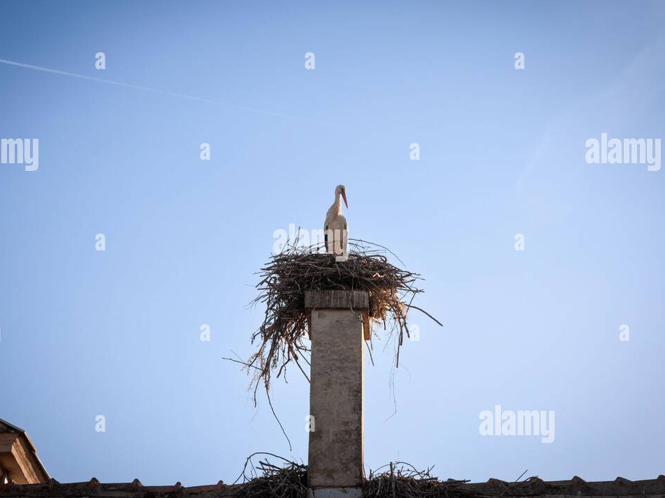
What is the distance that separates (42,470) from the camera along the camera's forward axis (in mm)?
12413

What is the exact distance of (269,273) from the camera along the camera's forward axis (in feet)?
32.0

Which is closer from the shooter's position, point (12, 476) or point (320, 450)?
point (320, 450)

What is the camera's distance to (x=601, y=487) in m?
8.76

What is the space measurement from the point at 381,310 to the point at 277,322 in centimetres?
100

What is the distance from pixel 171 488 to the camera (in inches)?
352

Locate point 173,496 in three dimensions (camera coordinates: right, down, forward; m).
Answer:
(-1.40, 2.18, 8.86)

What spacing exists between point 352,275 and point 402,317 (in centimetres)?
70

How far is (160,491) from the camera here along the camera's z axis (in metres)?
8.92

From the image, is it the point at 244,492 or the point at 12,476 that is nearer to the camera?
the point at 244,492

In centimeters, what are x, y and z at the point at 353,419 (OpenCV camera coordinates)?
(18, 148, 877)

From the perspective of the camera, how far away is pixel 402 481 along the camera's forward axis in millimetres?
8544

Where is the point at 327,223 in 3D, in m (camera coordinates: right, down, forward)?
(-0.05, -0.25, 10.17)

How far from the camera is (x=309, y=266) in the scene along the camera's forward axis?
9.57 m

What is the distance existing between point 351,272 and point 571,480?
8.89ft

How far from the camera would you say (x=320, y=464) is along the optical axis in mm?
8626

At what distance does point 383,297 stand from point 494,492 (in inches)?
81.9

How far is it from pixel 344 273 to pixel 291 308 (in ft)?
1.97

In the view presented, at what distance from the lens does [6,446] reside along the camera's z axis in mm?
10983

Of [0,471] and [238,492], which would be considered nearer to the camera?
[238,492]

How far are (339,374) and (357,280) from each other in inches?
40.4
